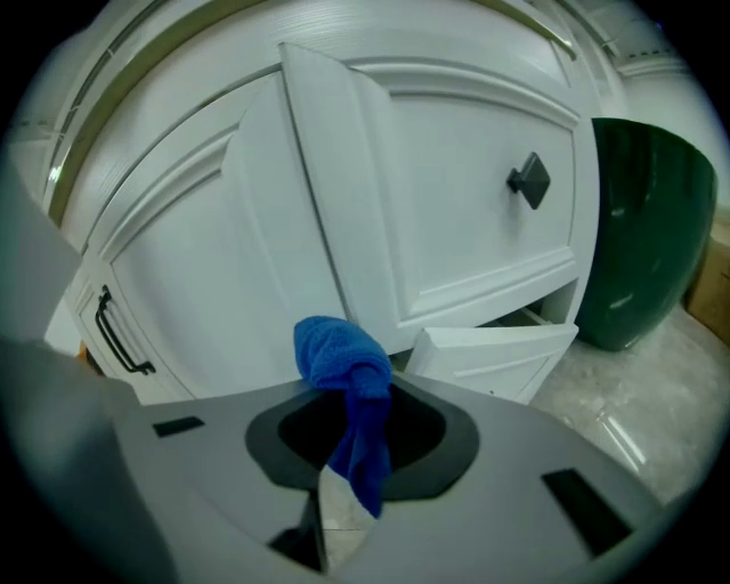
Compute the depth of the spot at pixel [366, 257] in camera coordinates. No need to be exact. Say it as you would aloud.
=> ten centimetres
From the spot at pixel [468, 228], how far is the spot at pixel [225, 212]? No need to be exact. Say it as you would aloud.
=> sixteen centimetres
Check: the spot at pixel [272, 390] nearer than 10 centimetres to camera? Answer yes or no.
=> yes
Estimate depth: the spot at pixel [468, 228]. No need to be exact. Say it as you would aloud.
=> ten centimetres
What is the distance between the camera and the spot at pixel [384, 140]? No need to be exact. Say it as you would aloud.
=> seven centimetres
What depth does the camera see the spot at pixel [213, 340] at? No need to be exact. Say it as you would aloud.
=> twelve centimetres
Does the gap between the lens and the spot at pixel [358, 181] exceed 20 centimetres? Answer yes or no.
=> no
how far is the spot at pixel [384, 140] from the spot at pixel [213, 340] in real life
No need to be exact. Say it as you would aloud.
=> twenty centimetres
